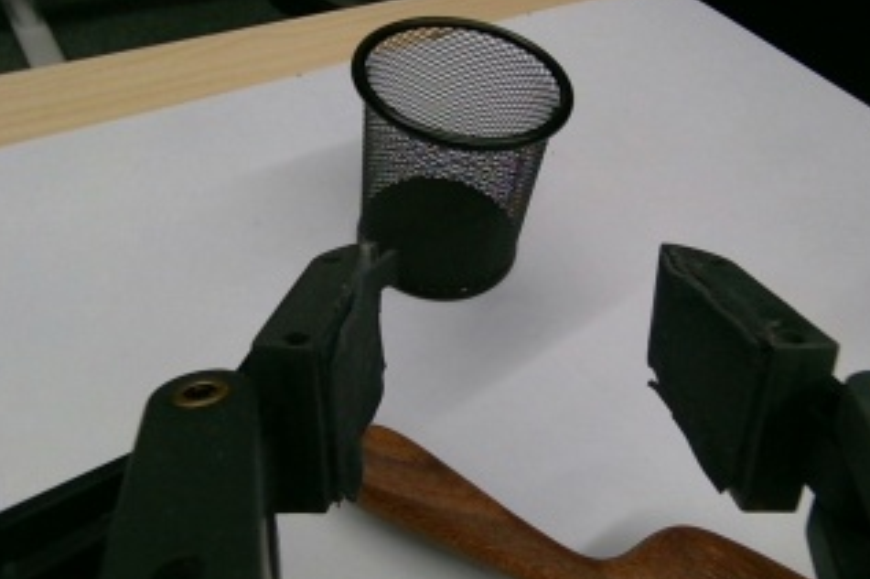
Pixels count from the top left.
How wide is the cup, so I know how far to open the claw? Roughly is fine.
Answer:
roughly 0.07 m
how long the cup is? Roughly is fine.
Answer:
roughly 0.13 m
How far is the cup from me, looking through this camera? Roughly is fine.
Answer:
roughly 0.27 m
